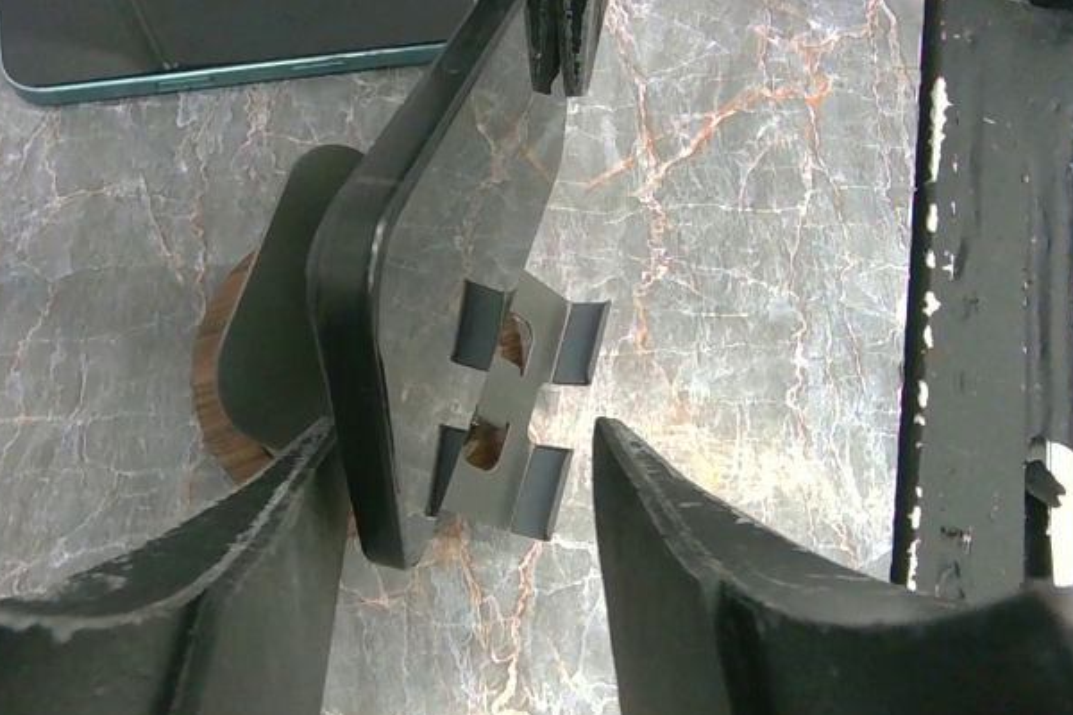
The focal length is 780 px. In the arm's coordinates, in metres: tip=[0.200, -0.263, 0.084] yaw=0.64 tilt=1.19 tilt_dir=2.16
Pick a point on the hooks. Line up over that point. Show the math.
Hooks: at (539, 487)
Spot straight below the gripper: (455, 475)
Offset right in the picture ~ 0.023 m
Offset up in the picture ~ -0.002 m
Picture right, in the arm's axes = (cos(yaw), sin(yaw)) = (cos(0.64), sin(0.64)) = (0.802, 0.597)
Picture up, in the arm's axes = (-sin(yaw), cos(yaw)) = (-0.597, 0.802)
Move = offset right * picture right + offset up * picture up = 0.023 * (0.802, 0.597) + (-0.002) * (-0.597, 0.802) = (0.020, 0.012) m
Goal = tip + move = (0.200, -0.263) + (0.020, 0.012) = (0.220, -0.251) m
Length of the move = sqrt(0.020**2 + 0.012**2) = 0.023 m
Lined up already (within 0.02 m)? 0.023 >= 0.02, so no
